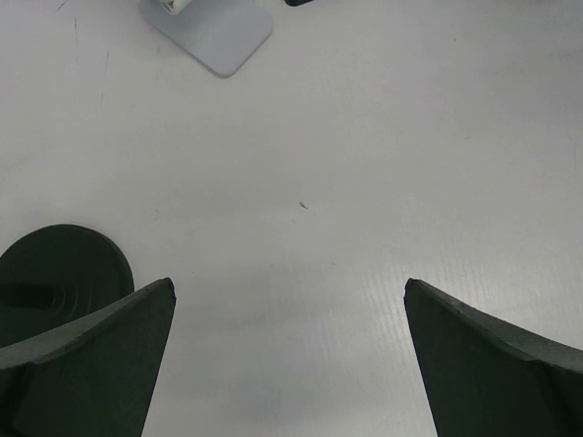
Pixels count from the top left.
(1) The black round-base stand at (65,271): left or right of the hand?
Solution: Left.
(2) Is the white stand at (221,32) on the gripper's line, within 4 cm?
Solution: Nope.
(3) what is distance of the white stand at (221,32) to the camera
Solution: 31.9 cm.
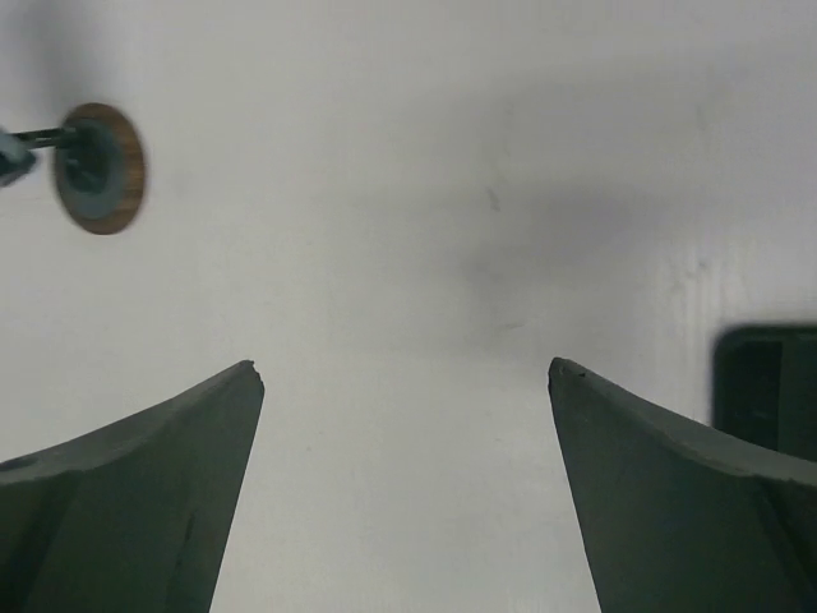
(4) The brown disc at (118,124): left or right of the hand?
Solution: Left.
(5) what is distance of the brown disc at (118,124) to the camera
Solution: 34.5 cm.
